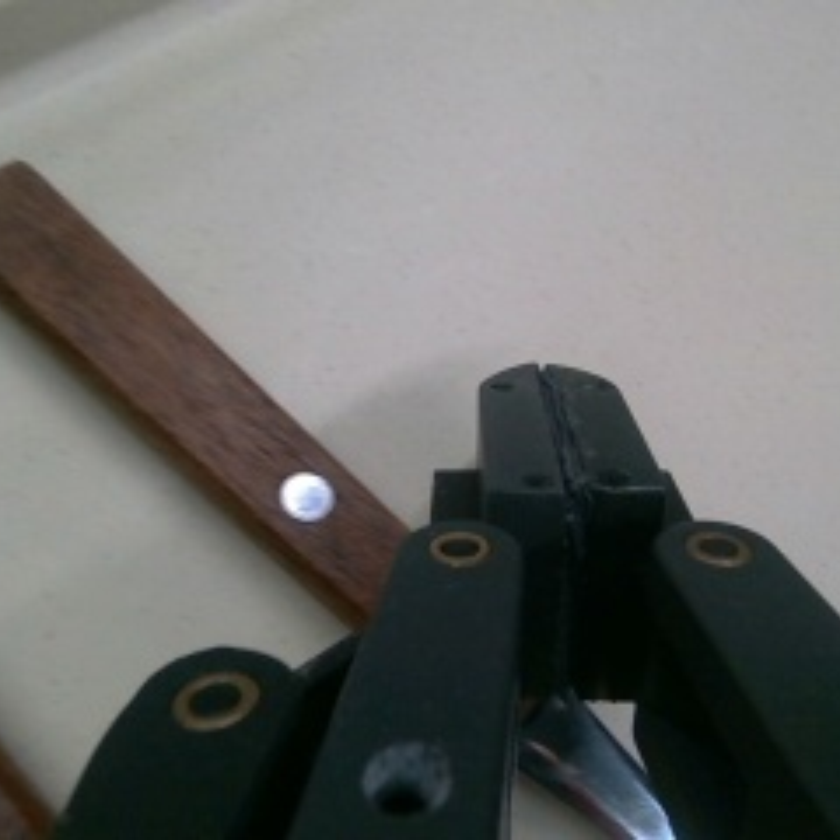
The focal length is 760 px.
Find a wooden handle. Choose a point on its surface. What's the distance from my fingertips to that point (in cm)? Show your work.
Where the fingertips would meet: pixel (526, 470), depth: about 11.4 cm
Wooden handle: pixel (5, 229), depth: about 10.2 cm
Forward = object depth - fingertip depth = 10.2 - 11.4 = -1.2 cm
Right of the fingertips: about -7.1 cm
Down from the fingertips: about -3.3 cm
Distance = sqrt(forward^2 + right^2 + down^2) = sqrt((-1.2)^2 + (-7.1)^2 + (-3.3)^2) = 7.9 cm
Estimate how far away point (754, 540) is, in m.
0.07
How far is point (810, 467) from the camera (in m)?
0.13
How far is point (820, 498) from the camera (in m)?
0.13
